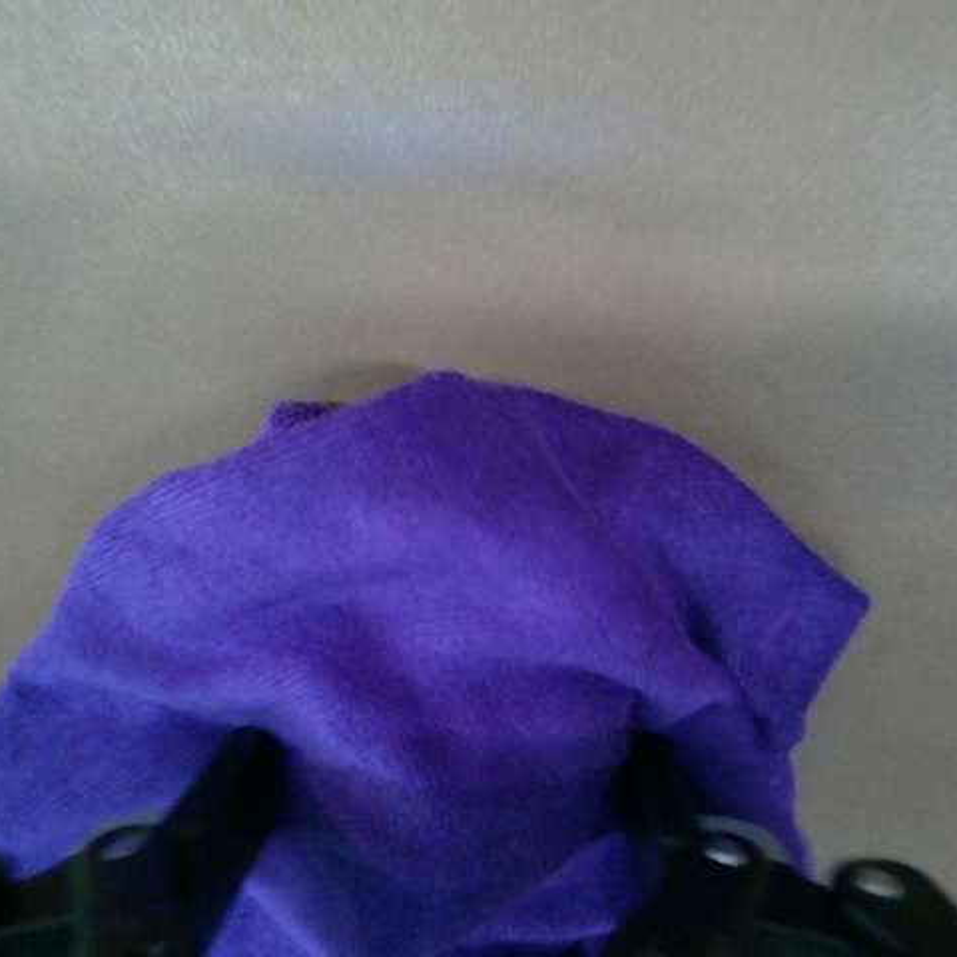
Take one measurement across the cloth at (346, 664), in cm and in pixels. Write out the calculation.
Physical size ≈ 13.5 cm
Edges: (63, 595), (793, 775)
Size in the image = √((793 - 63)² + (775 - 595)²) = 752 px
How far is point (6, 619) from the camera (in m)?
0.16
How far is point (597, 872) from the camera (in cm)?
13.9
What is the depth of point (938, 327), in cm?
13.3
